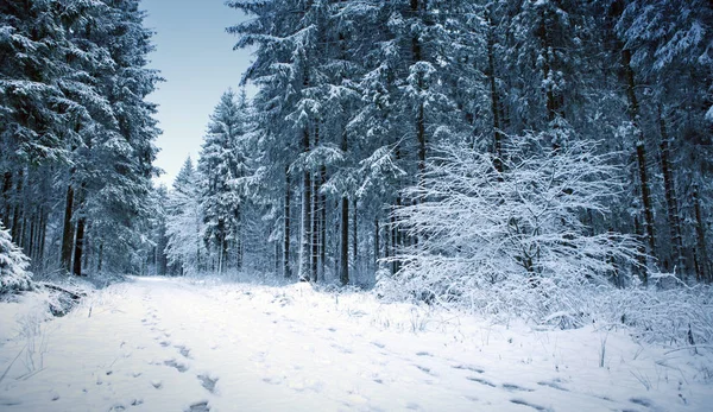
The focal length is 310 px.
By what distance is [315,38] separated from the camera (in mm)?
12070

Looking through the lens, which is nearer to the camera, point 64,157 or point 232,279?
point 64,157

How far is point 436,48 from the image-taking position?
10977 mm

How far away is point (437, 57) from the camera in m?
11.6

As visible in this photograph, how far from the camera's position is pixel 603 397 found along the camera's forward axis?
2.66 metres

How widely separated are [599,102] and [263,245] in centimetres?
3036

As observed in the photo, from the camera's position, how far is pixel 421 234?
31.1 feet

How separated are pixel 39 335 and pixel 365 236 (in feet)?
90.0

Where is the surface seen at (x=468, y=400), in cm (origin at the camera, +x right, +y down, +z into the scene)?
(93, 162, 259)

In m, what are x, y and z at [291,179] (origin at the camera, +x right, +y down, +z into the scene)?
(-3.33, -1.34, 16.06)

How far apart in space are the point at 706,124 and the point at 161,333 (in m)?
17.0

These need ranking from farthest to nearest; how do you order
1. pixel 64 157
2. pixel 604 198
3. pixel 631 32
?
pixel 604 198
pixel 631 32
pixel 64 157

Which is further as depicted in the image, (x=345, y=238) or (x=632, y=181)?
(x=632, y=181)

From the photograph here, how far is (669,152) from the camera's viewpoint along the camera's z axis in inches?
539

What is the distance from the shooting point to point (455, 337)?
14.5 feet

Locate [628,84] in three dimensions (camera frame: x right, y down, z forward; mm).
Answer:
(10657, -4757, 12258)

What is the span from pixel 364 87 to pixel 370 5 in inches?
110

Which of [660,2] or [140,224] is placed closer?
[660,2]

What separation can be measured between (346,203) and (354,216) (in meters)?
7.89

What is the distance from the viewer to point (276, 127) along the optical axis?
14.4 metres

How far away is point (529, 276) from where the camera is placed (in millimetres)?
5887

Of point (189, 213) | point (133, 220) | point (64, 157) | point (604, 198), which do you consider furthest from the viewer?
point (189, 213)

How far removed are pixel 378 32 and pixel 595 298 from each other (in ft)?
37.3
